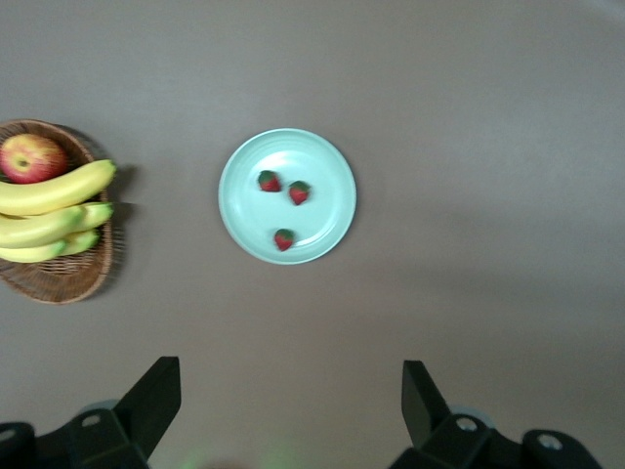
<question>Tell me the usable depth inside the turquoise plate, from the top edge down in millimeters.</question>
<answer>18</answer>
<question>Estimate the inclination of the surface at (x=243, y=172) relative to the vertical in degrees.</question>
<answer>67</answer>
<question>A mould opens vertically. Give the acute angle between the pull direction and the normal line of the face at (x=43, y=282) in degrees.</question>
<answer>31</answer>
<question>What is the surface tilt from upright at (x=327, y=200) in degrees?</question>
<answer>87</answer>
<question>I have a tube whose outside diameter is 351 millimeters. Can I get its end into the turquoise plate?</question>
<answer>No.</answer>
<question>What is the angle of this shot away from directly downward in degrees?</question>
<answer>12</answer>
